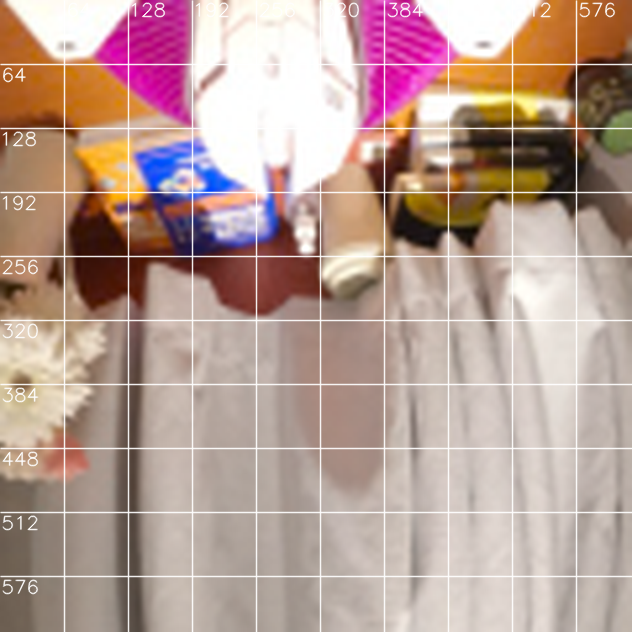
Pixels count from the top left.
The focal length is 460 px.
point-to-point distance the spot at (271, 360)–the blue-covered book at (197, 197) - 21.8 centimeters
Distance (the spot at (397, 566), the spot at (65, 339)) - 32.6 centimeters
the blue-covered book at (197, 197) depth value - 53.4 centimeters
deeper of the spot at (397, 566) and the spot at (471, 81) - the spot at (471, 81)
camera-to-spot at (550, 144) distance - 50.4 centimeters
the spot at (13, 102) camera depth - 40.5 centimeters
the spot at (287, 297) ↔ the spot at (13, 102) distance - 43.4 centimeters
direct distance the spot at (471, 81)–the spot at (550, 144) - 13.3 centimeters
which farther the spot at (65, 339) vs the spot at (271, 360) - the spot at (271, 360)
